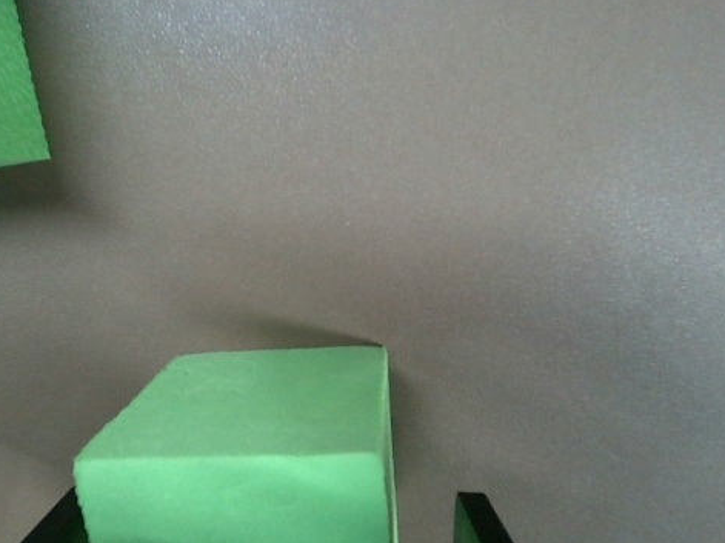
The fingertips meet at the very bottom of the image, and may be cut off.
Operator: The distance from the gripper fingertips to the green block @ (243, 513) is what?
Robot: 0.06 m.
